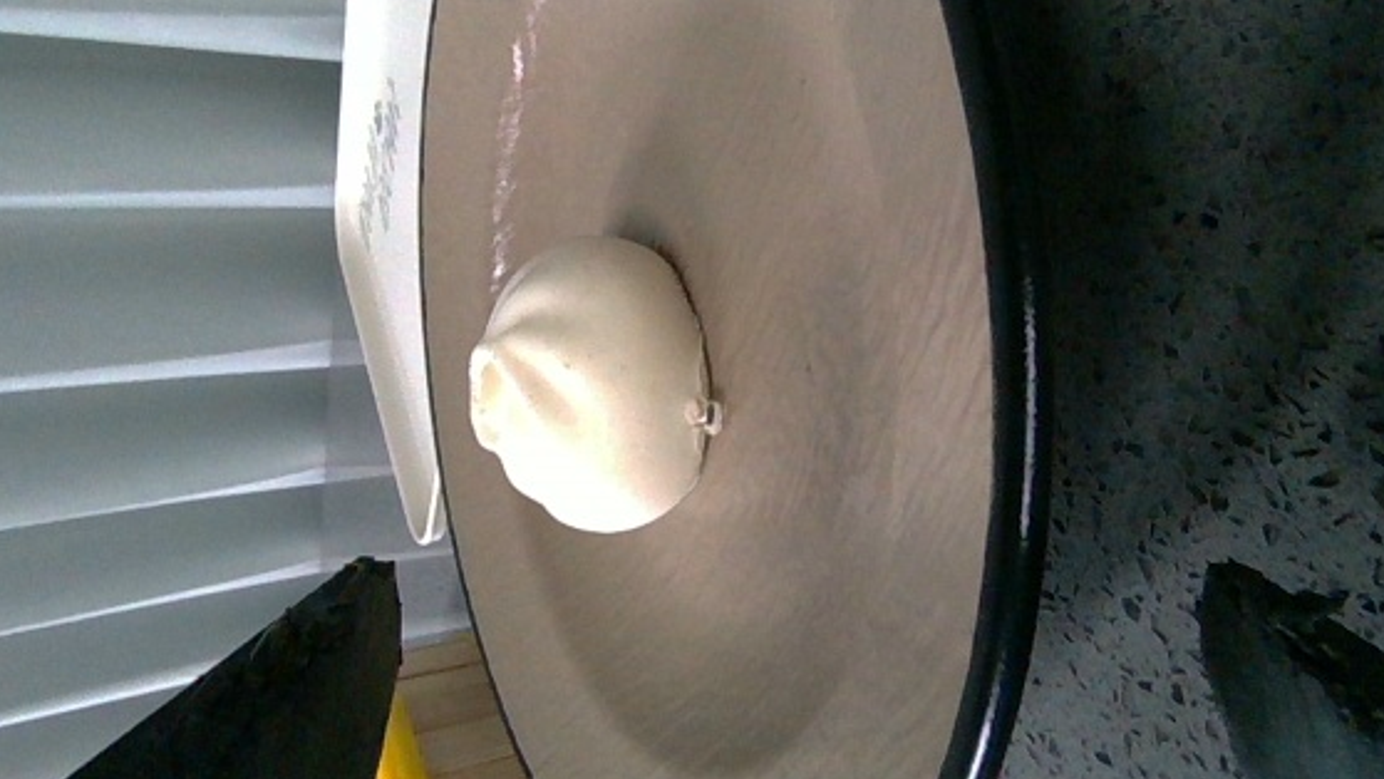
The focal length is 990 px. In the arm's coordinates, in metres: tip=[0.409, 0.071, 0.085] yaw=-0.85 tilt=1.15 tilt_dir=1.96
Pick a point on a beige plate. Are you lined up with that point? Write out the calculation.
Beige plate: pixel (690, 45)
Where the gripper would land if lowered vertically: (1174, 506)
Gap right in the picture ≈ -0.092 m
Gap up in the picture ≈ 0.061 m
Picture right, in the arm's axes = (cos(yaw), sin(yaw)) = (cos(-0.85), sin(-0.85)) = (0.660, -0.751)
Picture up, in the arm's axes = (-sin(yaw), cos(yaw)) = (0.751, 0.660)
Move = gap right × picture right + gap up × picture up = -0.092 × (0.660, -0.751) + 0.061 × (0.751, 0.660) = (-0.015, 0.109) m
New position = tip + move = (0.409, 0.071) + (-0.015, 0.109) = (0.394, 0.180) m
Length of the move = √((-0.015)² + 0.109²) = 0.110 m
Lined up (within 0.02 m)? 0.110 ≥ 0.02, so no
